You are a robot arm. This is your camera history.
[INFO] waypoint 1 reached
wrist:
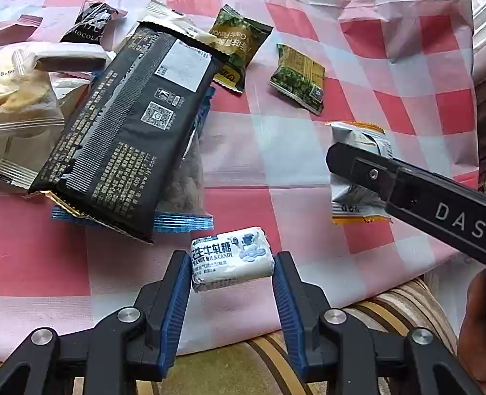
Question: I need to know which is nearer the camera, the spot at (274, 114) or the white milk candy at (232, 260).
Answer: The white milk candy at (232, 260).

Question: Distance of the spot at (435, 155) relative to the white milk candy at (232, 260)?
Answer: Around 321 mm.

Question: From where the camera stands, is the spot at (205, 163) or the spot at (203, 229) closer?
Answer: The spot at (203, 229).

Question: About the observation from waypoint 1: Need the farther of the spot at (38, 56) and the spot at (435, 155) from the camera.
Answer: The spot at (435, 155).

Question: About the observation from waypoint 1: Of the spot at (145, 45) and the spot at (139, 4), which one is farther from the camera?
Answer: The spot at (139, 4).

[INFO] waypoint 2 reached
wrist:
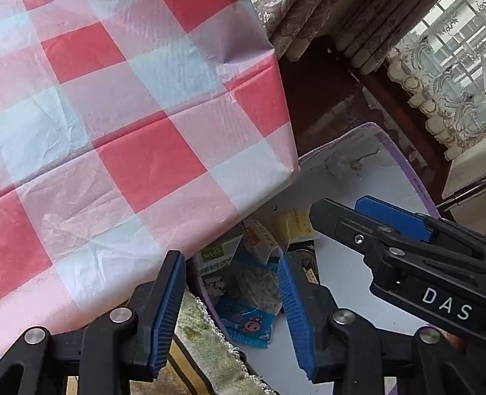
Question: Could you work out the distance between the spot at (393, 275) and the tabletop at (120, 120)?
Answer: Around 180 mm.

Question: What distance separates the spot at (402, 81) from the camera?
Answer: Around 1440 mm.

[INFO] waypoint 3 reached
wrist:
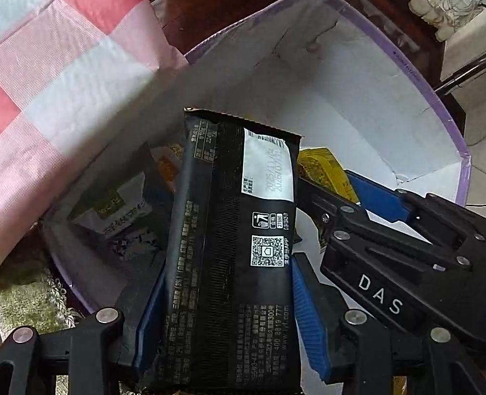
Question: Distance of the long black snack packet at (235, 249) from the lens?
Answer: Around 112 mm.

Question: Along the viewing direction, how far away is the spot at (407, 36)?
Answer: Around 1318 mm.

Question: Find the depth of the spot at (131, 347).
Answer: Around 65 mm.

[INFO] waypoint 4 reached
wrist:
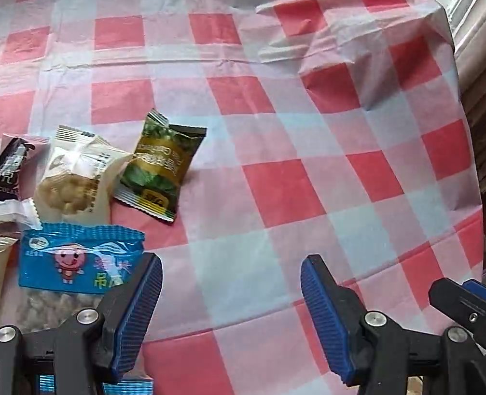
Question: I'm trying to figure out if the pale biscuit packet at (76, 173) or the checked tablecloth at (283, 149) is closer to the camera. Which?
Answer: The pale biscuit packet.

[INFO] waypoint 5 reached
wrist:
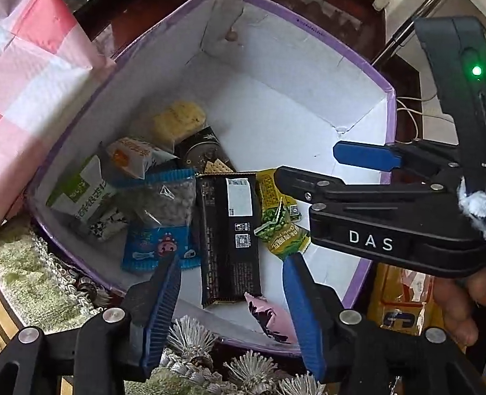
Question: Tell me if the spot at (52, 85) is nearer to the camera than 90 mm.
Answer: Nope.

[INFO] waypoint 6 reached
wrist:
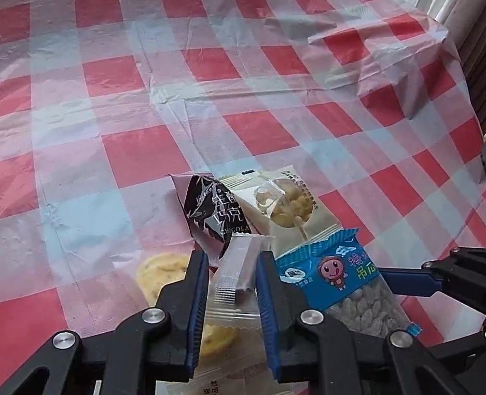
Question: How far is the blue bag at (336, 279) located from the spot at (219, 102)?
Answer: Around 198 mm.

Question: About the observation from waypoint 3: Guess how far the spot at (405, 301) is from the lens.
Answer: Around 85 mm.

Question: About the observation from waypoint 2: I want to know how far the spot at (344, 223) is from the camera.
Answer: Around 147 mm.

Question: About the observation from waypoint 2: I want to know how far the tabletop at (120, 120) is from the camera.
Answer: Around 181 mm.

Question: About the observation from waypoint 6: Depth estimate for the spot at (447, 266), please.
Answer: Around 152 mm.

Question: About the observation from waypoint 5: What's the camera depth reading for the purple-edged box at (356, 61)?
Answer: Around 303 mm.

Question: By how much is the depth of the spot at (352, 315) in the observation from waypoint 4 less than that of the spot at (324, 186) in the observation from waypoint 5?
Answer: 75 mm.

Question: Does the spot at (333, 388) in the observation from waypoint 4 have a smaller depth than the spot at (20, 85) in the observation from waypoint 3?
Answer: Nope.

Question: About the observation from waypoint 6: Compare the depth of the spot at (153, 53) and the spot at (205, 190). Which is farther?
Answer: The spot at (153, 53).

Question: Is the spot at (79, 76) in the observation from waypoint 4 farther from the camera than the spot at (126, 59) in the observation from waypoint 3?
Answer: Yep.

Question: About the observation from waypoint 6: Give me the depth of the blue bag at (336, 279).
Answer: Around 172 mm.

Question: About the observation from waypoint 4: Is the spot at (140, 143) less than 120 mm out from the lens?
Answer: Nope.

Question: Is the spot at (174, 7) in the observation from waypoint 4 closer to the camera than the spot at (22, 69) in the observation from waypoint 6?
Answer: Nope.

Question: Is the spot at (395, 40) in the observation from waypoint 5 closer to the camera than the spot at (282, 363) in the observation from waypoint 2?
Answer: Nope.

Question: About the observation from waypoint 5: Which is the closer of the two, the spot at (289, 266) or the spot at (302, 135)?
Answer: The spot at (289, 266).

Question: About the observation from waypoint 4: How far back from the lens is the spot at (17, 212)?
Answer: Around 139 mm.

